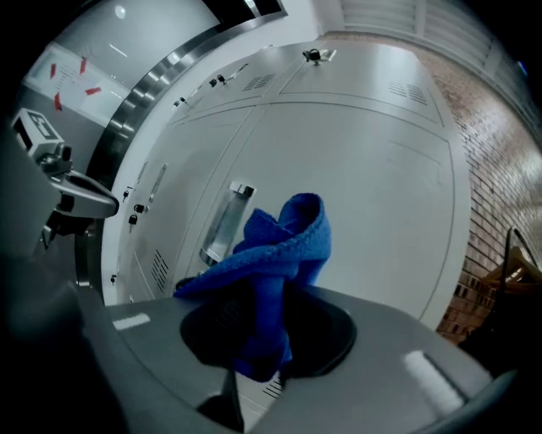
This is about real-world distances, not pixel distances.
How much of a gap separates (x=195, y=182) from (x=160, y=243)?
141 mm

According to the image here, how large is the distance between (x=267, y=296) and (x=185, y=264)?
15.2cm

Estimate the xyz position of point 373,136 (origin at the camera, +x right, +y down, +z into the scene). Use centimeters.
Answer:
(11.0, -8.7, 10.3)

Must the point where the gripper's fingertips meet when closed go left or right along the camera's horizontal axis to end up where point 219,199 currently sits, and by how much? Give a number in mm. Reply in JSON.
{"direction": "left", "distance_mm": 61}

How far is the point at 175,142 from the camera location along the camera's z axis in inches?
11.22

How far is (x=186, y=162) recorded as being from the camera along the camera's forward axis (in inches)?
8.72

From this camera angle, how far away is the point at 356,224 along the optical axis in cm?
9.6

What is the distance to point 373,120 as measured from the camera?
10.5cm

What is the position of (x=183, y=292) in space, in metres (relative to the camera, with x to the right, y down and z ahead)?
(-0.053, 0.046, 0.060)

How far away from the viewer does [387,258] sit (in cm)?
8.1

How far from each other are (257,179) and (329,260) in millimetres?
112

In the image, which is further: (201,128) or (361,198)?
(201,128)

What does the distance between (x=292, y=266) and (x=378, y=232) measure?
7.8 centimetres

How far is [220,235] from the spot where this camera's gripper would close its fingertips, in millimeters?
73

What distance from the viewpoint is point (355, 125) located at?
11.3 cm

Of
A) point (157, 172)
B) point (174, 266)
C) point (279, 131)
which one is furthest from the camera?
point (157, 172)

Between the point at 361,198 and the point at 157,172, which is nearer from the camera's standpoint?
the point at 361,198

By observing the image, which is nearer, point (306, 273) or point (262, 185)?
point (306, 273)

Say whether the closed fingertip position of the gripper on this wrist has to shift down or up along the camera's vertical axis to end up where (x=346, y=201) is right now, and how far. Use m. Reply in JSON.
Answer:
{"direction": "up", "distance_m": 0.066}

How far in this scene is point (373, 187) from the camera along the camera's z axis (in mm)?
96

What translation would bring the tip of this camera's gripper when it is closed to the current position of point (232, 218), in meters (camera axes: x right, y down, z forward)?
(-0.039, -0.051, 0.037)

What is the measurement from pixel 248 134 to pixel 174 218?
18.6 cm

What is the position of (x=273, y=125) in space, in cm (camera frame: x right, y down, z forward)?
(0.3, -12.5, 15.5)

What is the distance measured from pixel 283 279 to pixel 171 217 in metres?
0.229

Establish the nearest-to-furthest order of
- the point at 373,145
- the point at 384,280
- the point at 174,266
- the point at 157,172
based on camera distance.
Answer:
the point at 384,280 < the point at 373,145 < the point at 174,266 < the point at 157,172

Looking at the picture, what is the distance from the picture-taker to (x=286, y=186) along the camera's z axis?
0.419 ft

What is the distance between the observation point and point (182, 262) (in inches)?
6.44
